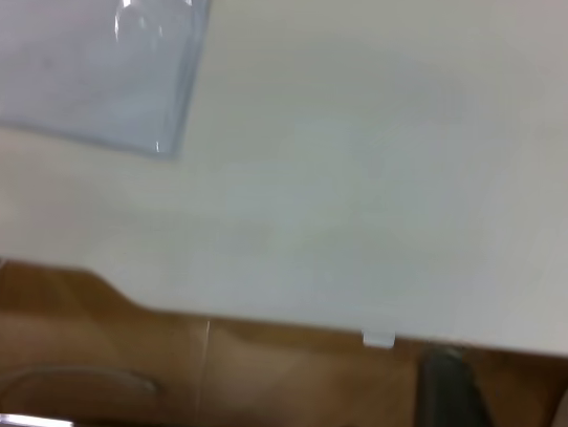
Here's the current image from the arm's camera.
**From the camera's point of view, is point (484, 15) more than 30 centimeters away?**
Yes

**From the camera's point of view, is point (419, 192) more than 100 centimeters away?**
No

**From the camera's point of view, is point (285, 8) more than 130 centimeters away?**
No

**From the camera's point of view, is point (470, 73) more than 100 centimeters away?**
No

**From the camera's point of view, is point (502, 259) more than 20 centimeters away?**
Yes

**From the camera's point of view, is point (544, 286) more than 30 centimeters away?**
Yes

